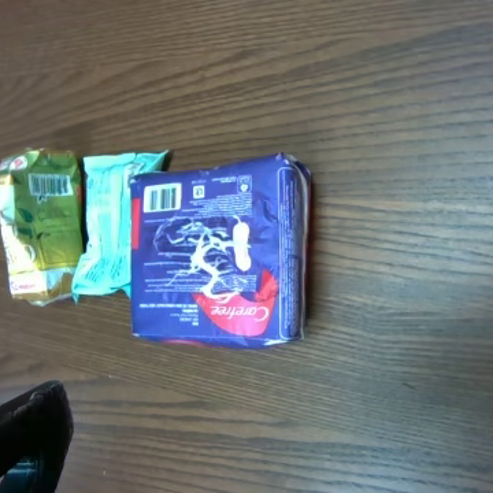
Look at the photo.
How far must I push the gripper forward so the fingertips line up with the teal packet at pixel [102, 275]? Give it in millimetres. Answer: About 245 millimetres
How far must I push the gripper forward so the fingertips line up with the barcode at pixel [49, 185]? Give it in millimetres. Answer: About 262 millimetres
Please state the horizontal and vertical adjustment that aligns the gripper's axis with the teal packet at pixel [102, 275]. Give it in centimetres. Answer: Left by 14.9 centimetres, then down by 10.2 centimetres
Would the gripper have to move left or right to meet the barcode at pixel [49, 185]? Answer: Left
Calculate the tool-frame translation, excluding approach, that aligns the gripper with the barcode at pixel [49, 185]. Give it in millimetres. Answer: Left by 185 millimetres, then down by 31 millimetres
